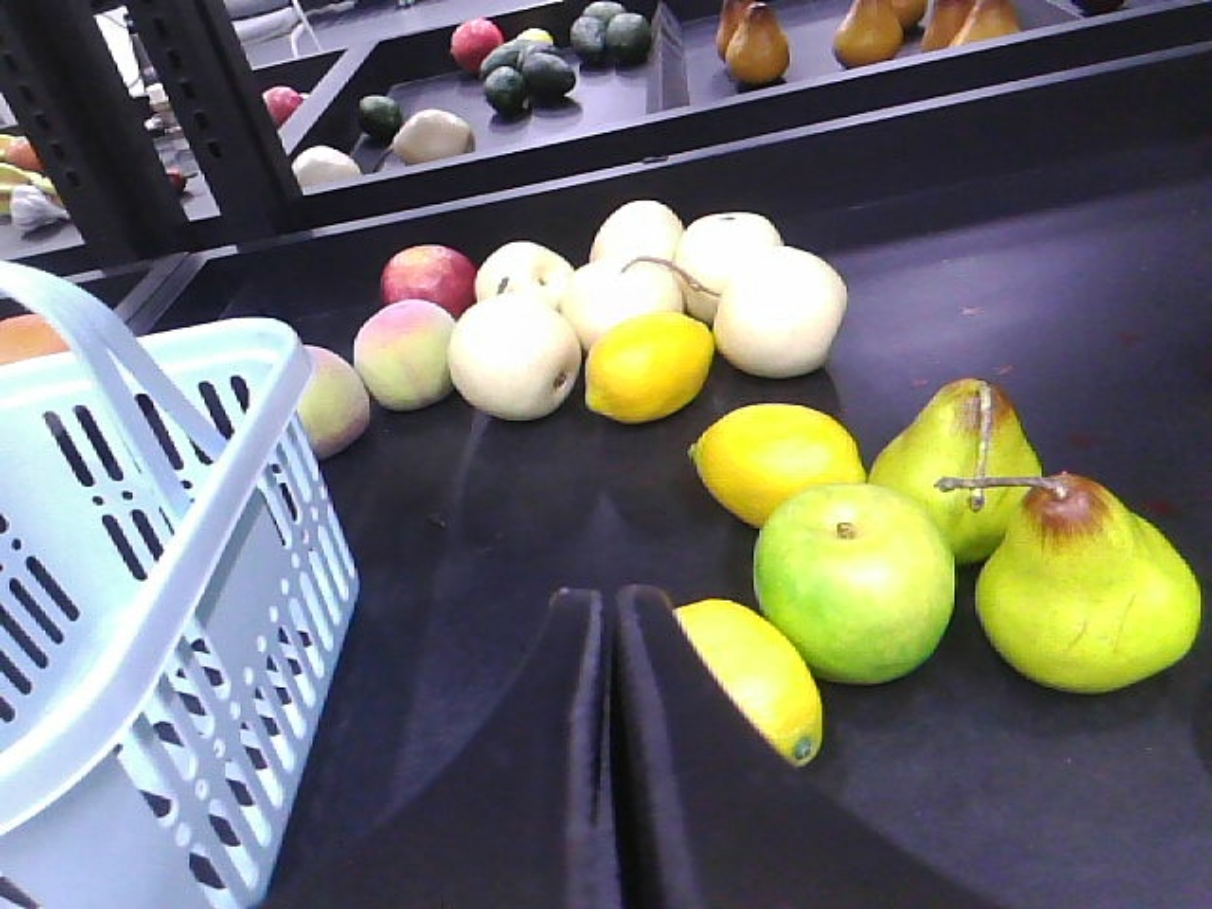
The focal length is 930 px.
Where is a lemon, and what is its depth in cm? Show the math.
Location: (758, 680)
Opposite edges: (705, 600), (820, 745)
Apparent span = √((820 - 705)² + (745 - 600)²) = 185 px
Physical span ≈ 7.0 cm
Depth = focal length · physical span / apparent span = 930 · 7.0 / 185 = 35.2 cm
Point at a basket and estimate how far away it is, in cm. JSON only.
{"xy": [209, 512], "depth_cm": 32.6}
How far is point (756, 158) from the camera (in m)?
0.771
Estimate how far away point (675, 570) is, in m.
0.477
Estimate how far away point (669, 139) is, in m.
0.868
